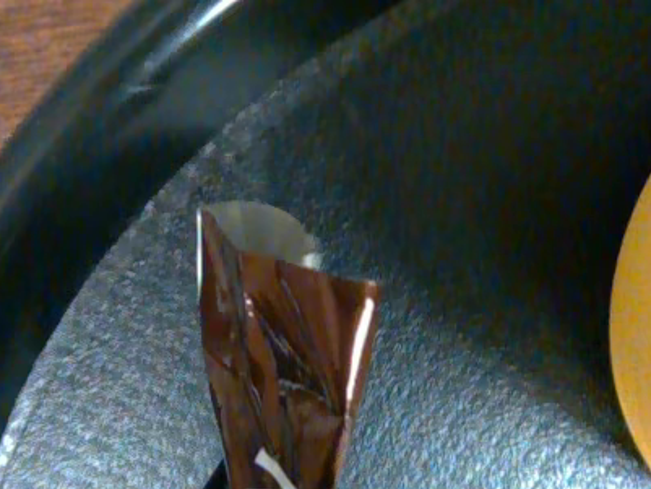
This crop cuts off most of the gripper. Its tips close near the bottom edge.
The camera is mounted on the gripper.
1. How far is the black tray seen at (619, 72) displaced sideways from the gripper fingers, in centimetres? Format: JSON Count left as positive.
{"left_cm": -5.5}
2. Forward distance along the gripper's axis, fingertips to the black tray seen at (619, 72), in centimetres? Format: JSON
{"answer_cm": 1.9}
